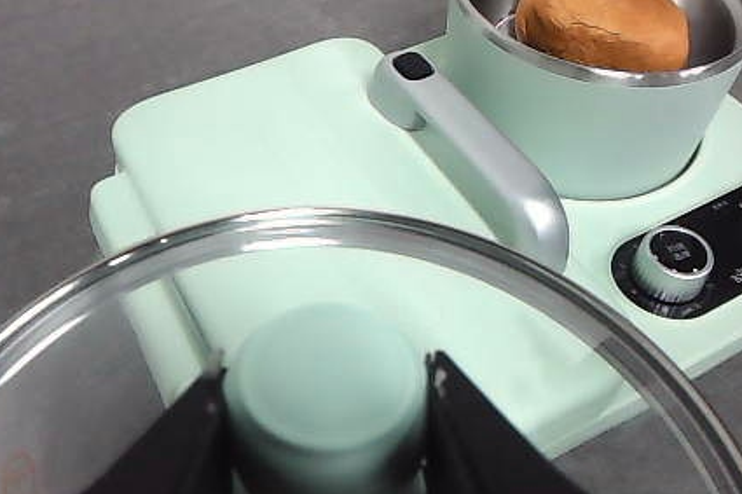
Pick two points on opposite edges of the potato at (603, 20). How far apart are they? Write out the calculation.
True size ≈ 8.8 cm
Endpoints: (517, 8), (690, 34)
Size in the image = √((690 - 517)² + (34 - 8)²) = 175 px
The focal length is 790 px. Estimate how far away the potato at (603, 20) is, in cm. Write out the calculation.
Distance = focal length · true size / size in the image = 790 · 8.8 / 175 = 39.7 cm
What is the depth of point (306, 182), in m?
0.394
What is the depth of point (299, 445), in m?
0.103
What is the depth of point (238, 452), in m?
0.109
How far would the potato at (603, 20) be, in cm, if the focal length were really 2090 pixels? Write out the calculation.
Distance = focal length · true size / size in the image = 2090 · 8.8 / 175 = 105.1 cm
